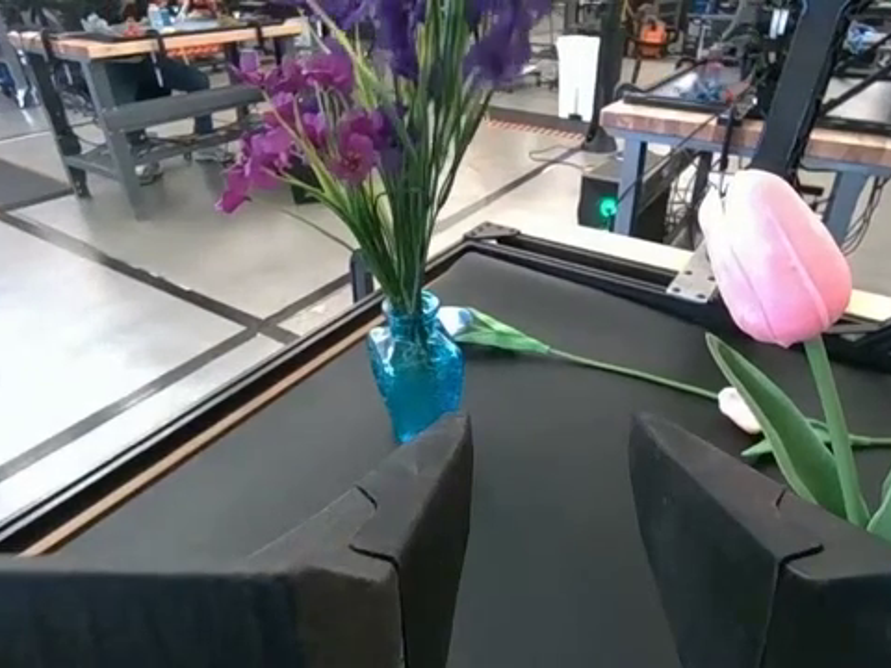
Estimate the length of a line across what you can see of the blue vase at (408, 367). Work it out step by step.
Real span ~ 7.3 cm
Edge pixels: (375, 379), (459, 350)
Apparent span = sqrt((459 - 375)**2 + (379 - 350)**2) = 89 px
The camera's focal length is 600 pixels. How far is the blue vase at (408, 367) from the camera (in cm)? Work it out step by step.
Depth = focal length * real span / apparent span = 600 * 7.3 / 89 = 49.2 cm
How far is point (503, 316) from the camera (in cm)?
71.1
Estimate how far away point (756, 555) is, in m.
0.064
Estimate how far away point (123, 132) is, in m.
3.129
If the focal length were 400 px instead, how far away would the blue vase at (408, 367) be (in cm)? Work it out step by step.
Depth = focal length * real span / apparent span = 400 * 7.3 / 89 = 32.8 cm
